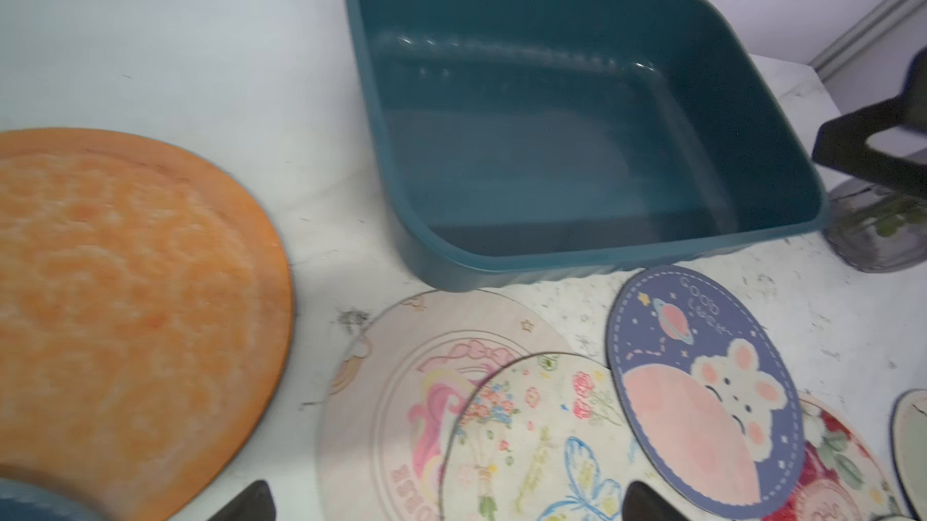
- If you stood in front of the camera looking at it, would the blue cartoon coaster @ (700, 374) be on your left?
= yes
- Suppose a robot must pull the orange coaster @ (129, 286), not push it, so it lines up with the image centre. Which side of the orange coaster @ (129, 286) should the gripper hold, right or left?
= right
